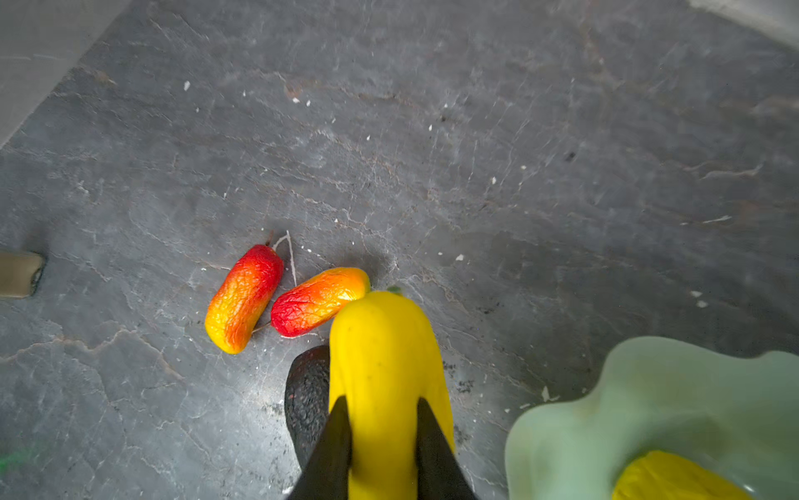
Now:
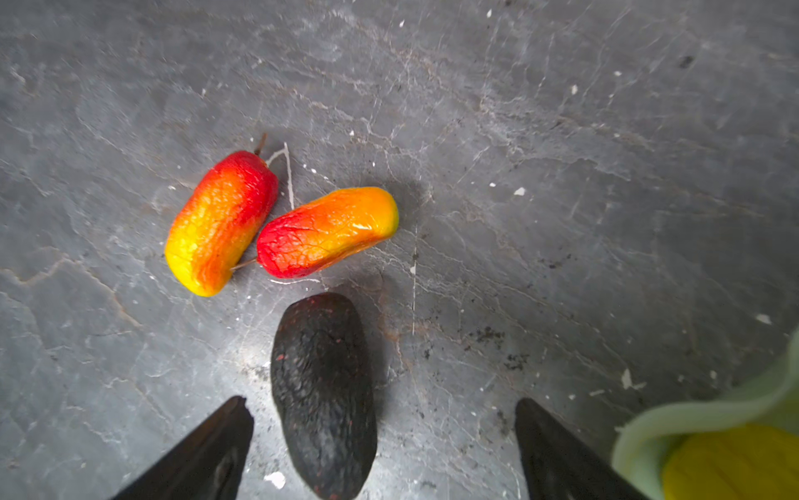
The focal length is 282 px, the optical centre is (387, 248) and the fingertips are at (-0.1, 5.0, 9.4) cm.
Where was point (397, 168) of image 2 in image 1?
[370, 245]
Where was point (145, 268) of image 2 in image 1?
[185, 332]
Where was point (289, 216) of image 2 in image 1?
[293, 293]
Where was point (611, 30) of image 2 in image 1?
[517, 136]
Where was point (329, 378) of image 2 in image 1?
[325, 409]
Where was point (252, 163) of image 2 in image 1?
[265, 255]
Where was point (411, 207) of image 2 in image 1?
[382, 274]
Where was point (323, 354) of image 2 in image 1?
[320, 393]
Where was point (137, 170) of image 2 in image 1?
[176, 257]
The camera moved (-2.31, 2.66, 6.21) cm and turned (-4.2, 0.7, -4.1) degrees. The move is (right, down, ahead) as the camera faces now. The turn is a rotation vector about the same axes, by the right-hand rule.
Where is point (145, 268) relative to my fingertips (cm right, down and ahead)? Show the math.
In image 1: (185, 332)
Lens distortion: small
Corrected for the turn = (185, 332) rotated by (4.2, -0.7, 4.1) degrees = (179, 296)
Disparity in x = 179 − 145 = 34 px
Pixels from centre = 179 − 387 = -208 px
Depth = (focal length × move right − pixels from centre × move ahead) / disparity = (282 × (-2.31) − (-208) × 6.21) / 34 = (-651.42 − (-1291.68)) / 34 = 640.26 / 34 = 18.8 cm
Right of the camera = (x − centre x) × depth / focal length = (145 − 387) × 18.8 / 282 = -16.1 cm
Down from the camera = (y − centre y) × depth / focal length = (268 − 248) × 18.8 / 282 = 1.3 cm
From the fingertips = (right, down, depth) − fingertips = (-16.1, 1.3, 18.8) − (-0.1, 5.0, 9.4) = (-16.0, -3.7, 9.4) cm
Between the fingers? no
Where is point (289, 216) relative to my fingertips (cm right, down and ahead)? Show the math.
In image 1: (293, 293)
Lens distortion: small, but non-square pixels can throw off triangulation
Depth by eye ≈ 14.7 cm
Right of the camera = (x − centre x) × depth / focal length = (289 − 387) × 14.7 / 282 = -5.1 cm
Down from the camera = (y − centre y) × depth / focal length = (216 − 248) × 14.7 / 282 = -1.7 cm
From the fingertips = (right, down, depth) − fingertips = (-5.1, -1.7, 14.7) − (-0.1, 5.0, 9.4) = (-5.0, -6.7, 5.3) cm
Between the fingers? no
